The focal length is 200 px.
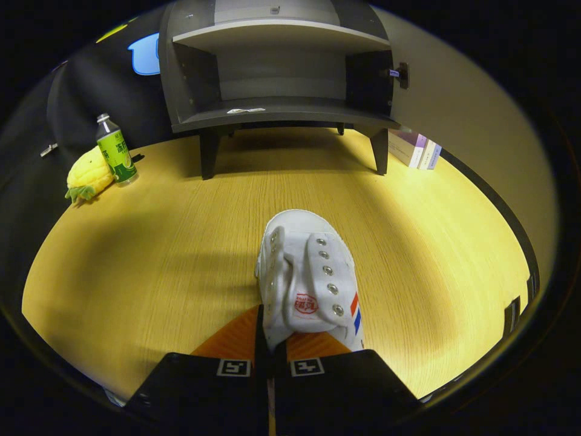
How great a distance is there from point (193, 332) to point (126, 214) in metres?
0.25

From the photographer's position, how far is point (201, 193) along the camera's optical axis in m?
0.28

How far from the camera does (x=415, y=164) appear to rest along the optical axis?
35.5 centimetres

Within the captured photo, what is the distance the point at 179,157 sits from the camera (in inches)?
14.96

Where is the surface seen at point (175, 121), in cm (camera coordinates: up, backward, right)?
(15.6, -20.8, -15.2)

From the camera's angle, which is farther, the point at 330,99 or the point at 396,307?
the point at 330,99

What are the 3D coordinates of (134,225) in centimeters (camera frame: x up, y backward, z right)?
(-1.0, -22.7, -22.8)

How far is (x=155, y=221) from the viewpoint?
23.3 centimetres

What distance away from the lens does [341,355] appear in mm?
66

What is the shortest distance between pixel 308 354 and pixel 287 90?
0.55 m

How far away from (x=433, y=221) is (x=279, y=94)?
1.511 feet

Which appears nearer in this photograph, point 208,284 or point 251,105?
point 208,284

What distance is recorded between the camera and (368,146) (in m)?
0.42

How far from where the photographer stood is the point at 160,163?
1.212 feet

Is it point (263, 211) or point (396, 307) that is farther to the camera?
point (263, 211)

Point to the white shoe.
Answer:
[308,280]

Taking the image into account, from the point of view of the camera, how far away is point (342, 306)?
0.346ft

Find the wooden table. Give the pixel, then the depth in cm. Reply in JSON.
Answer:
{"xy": [152, 254], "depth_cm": 19.3}
